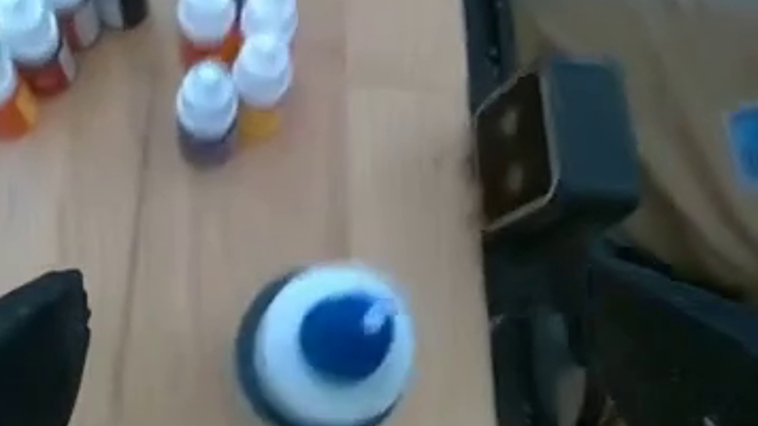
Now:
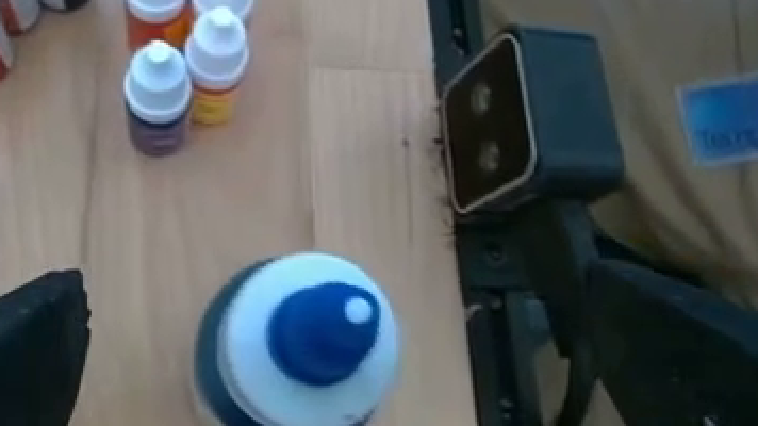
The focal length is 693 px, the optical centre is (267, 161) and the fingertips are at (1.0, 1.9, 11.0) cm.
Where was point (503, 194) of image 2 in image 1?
[526, 215]
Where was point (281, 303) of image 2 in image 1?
[309, 309]
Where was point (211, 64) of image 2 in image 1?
[257, 86]
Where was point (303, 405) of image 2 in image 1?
[326, 403]
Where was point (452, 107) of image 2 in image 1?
[482, 129]
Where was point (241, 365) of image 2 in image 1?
[274, 363]
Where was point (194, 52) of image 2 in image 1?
[241, 73]
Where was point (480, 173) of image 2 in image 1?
[505, 193]
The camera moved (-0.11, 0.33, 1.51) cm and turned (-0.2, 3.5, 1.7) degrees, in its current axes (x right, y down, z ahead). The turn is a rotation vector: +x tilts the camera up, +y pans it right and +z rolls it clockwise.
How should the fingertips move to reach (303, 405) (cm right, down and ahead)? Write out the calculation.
Match in image 1: (326, 403)
Lens distortion: small
Without the rotation = (326, 403) rotated by (0.2, -3.5, -1.7) degrees = (291, 398)
Shift in x = 291 − 303 = -12 px
Pixels from centre = 291 − 267 = 24 px
Depth = (focal length × move right − pixels from centre × move ahead) / shift = (693 × (-0.11) − 24 × 1.51) / (-12) = (-76.23 − 36.24) / (-12) = -112.47 / (-12) = 9.4 cm
Right of the camera = (x − centre x) × depth / focal length = (303 − 267) × 9.4 / 693 = 0.5 cm
Down from the camera = (y − centre y) × depth / focal length = (405 − 161) × 9.4 / 693 = 3.3 cm
From the fingertips = (right, down, depth) − fingertips = (0.5, 3.3, 9.4) − (1.0, 1.9, 11.0) = (-0.5, 1.4, -1.6) cm
Between the fingers? yes
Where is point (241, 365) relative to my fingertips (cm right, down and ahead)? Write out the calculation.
Match in image 1: (274, 363)
Lens distortion: small
Without the rotation = (274, 363) rotated by (0.2, -3.5, -1.7) degrees = (238, 361)
Shift in y = 361 − 365 = -4 px, too small to triangulate
Depth ≈ 10.2 cm
Right of the camera = (x − centre x) × depth / focal length = (241 − 267) × 10.2 / 693 = -0.4 cm
Down from the camera = (y − centre y) × depth / focal length = (365 − 161) × 10.2 / 693 = 3.0 cm
From the fingertips = (right, down, depth) − fingertips = (-0.4, 3.0, 10.2) − (1.0, 1.9, 11.0) = (-1.4, 1.1, -0.8) cm
Between the fingers? yes
